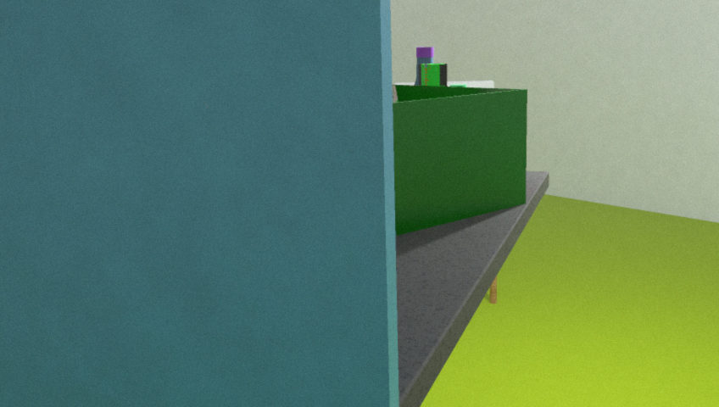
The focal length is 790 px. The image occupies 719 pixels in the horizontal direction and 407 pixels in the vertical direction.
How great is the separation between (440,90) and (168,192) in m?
0.82

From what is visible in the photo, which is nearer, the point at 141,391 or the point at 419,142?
the point at 141,391

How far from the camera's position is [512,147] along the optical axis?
3.773ft

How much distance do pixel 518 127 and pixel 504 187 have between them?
9.0 centimetres

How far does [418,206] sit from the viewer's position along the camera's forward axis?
103.9 centimetres

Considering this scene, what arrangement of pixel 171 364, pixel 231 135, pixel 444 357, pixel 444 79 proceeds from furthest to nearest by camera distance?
pixel 444 79 → pixel 444 357 → pixel 171 364 → pixel 231 135

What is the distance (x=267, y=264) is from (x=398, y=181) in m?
0.52

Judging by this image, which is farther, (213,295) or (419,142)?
(419,142)

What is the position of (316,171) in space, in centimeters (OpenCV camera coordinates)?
(-2.6, -1.9, 47.9)

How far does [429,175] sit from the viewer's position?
3.428ft

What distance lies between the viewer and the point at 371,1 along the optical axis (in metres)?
0.45

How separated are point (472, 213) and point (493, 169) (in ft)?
0.23

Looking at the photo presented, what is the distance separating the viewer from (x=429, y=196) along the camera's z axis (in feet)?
3.45

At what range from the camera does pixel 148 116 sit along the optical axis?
51.0 cm

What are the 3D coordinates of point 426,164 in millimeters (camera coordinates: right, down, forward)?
(88, -50, 1039)

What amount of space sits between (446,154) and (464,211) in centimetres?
9.1

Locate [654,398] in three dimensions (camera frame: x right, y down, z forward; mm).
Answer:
(852, 563, 2289)

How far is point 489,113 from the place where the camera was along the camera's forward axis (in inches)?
43.57

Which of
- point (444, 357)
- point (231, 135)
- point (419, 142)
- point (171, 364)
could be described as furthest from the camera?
point (419, 142)

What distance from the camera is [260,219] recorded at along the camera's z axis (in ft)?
1.64

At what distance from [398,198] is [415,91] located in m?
0.36

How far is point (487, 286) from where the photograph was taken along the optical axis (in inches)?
34.61
